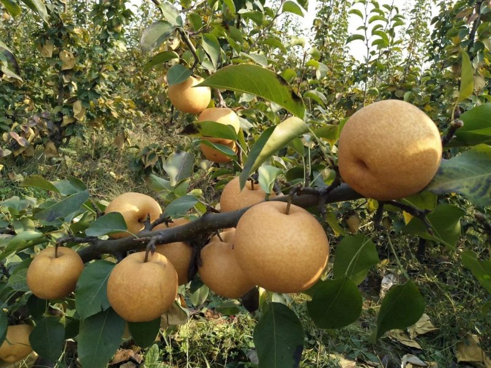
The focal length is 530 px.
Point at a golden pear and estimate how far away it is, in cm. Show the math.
Location: (388, 150)
Opposite edges: (339, 167), (439, 133)
Apparent size = sqrt((439 - 339)^2 + (167 - 133)^2) = 106 px
True size: about 8.7 cm
Depth = focal length * true size / apparent size = 530 * 8.7 / 106 = 43.5 cm
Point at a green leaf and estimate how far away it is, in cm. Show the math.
Location: (257, 84)
Opposite edges: (216, 71), (302, 103)
Apparent size = sqrt((302 - 216)^2 + (103 - 71)^2) = 92 px
True size: about 8.2 cm
Depth = focal length * true size / apparent size = 530 * 8.2 / 92 = 47.2 cm
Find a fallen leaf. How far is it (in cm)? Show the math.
Location: (403, 338)
Opposite edges: (389, 331), (422, 349)
Apparent size = sqrt((422 - 389)^2 + (349 - 331)^2) = 38 px
True size: about 9.6 cm
Depth = focal length * true size / apparent size = 530 * 9.6 / 38 = 133.9 cm
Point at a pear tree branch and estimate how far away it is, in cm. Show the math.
Location: (193, 226)
Opposite edges: (60, 243), (355, 191)
Apparent size = sqrt((355 - 60)^2 + (243 - 191)^2) = 300 px
True size: about 34.0 cm
Depth = focal length * true size / apparent size = 530 * 34.0 / 300 = 60.1 cm
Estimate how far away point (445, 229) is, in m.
0.552
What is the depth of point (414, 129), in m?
0.430
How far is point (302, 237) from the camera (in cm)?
48.0
